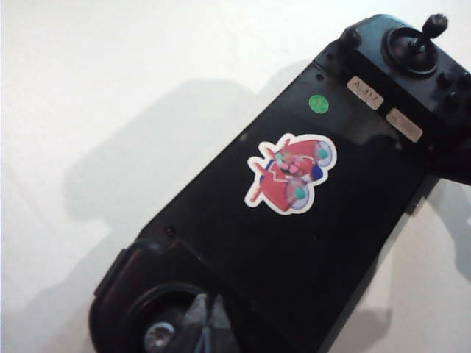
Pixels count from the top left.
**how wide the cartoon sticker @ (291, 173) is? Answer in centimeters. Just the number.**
3.5

